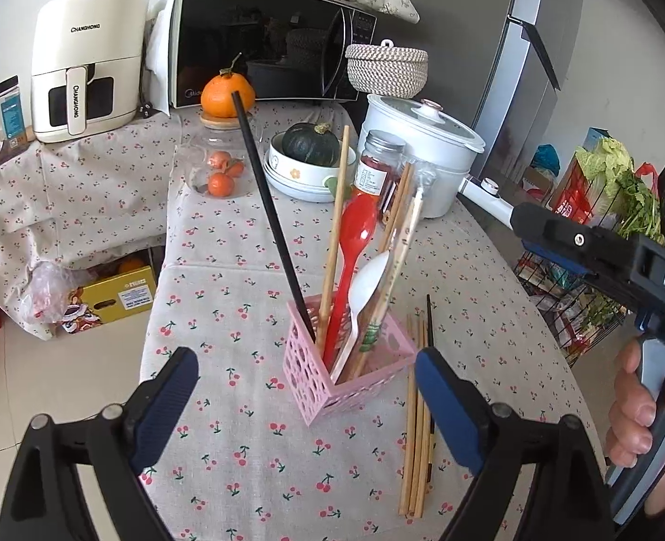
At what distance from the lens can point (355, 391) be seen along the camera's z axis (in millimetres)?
196

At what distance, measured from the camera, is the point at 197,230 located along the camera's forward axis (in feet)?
1.192

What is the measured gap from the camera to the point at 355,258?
0.211m

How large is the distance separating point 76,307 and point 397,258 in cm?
63.5

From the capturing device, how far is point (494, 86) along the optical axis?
1.691 ft

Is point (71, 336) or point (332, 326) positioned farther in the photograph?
point (71, 336)

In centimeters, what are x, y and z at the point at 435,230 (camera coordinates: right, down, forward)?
(19.4, -7.3, 51.5)

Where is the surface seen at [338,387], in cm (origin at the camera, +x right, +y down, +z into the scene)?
(0.5, 7.1, 16.6)

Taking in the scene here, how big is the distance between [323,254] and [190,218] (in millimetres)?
198

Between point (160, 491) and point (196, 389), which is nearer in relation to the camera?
point (160, 491)

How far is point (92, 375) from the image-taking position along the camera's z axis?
0.431 m

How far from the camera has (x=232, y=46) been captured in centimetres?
37.2

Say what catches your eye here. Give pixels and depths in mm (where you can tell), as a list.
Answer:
- pink perforated utensil holder [347,370]: 225 mm
- black chopstick [266,202]
- red spoon [353,240]: 208 mm
- air fryer [83,56]
- white spoon [368,282]: 202 mm
- green squash [309,160]: 436 mm

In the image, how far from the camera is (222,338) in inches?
10.72

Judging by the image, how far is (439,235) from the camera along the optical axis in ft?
1.666

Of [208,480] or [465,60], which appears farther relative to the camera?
[465,60]

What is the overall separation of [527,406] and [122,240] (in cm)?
73.4

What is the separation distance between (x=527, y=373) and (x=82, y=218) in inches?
30.93
